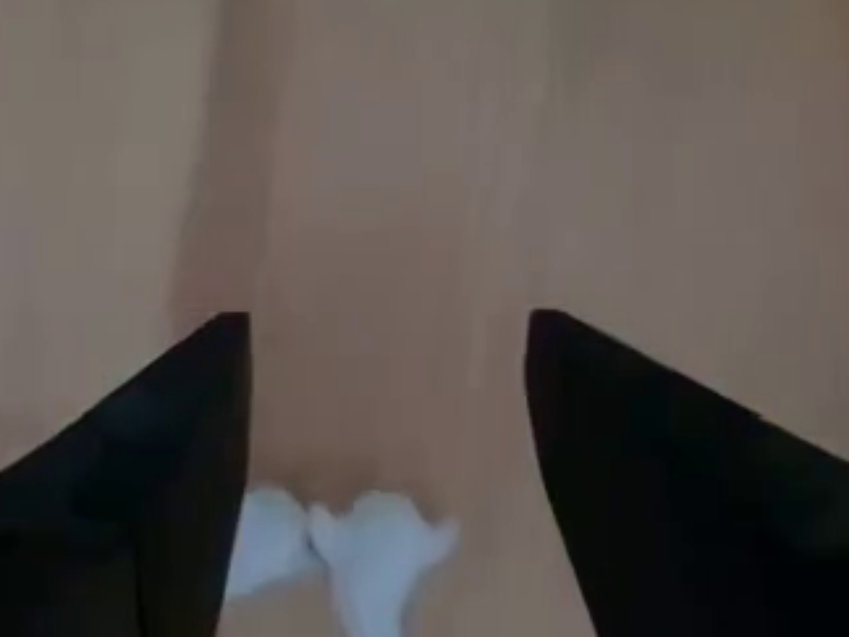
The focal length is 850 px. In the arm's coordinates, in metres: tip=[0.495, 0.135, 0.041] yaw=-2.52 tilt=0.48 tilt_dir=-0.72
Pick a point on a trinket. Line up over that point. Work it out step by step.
Trinket: pixel (362, 551)
Where the gripper would land: (388, 331)
Offset right in the image ~ -0.004 m
Offset up in the image ~ -0.036 m
Image right, in the arm's axes = (cos(yaw), sin(yaw)) = (cos(-2.52), sin(-2.52)) = (-0.813, -0.582)
Image up, in the arm's axes = (-sin(yaw), cos(yaw)) = (0.582, -0.813)
Move = offset right * image right + offset up * image up = -0.004 * (-0.813, -0.582) + (-0.036) * (0.582, -0.813) = (-0.018, 0.032) m
Target = tip + move = (0.495, 0.135) + (-0.018, 0.032) = (0.477, 0.167) m
Distance to move = sqrt((-0.018)**2 + 0.032**2) = 0.037 m
Lined up already (within 0.02 m)? 0.037 >= 0.02, so no
